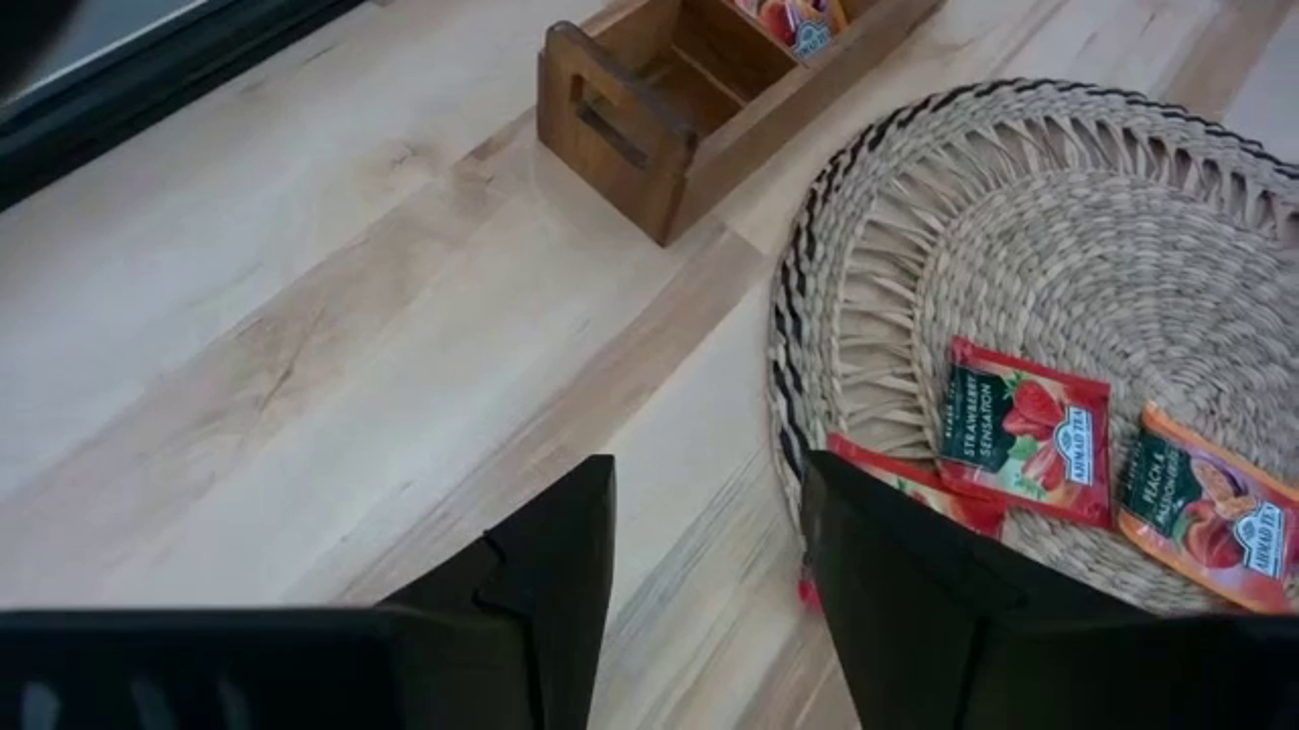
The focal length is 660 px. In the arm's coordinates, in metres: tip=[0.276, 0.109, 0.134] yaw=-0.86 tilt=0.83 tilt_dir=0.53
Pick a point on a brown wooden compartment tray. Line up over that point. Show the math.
Brown wooden compartment tray: pixel (674, 132)
Going straight down, the gripper lands at: (611, 594)
Error right in the picture: about 0.009 m
Error up in the picture: about 0.145 m
Picture right, in the arm's axes = (cos(yaw), sin(yaw)) = (cos(-0.86), sin(-0.86)) = (0.652, -0.758)
Picture up, in the arm's axes = (-sin(yaw), cos(yaw)) = (0.758, 0.652)
Move = error right * picture right + error up * picture up = 0.009 * (0.652, -0.758) + 0.145 * (0.758, 0.652) = (0.116, 0.088) m
New position = tip + move = (0.276, 0.109) + (0.116, 0.088) = (0.392, 0.197) m
Distance to move = sqrt(0.116^2 + 0.088^2) = 0.146 m
Lined up to begin with (within 0.02 m)? 0.146 >= 0.02, so no
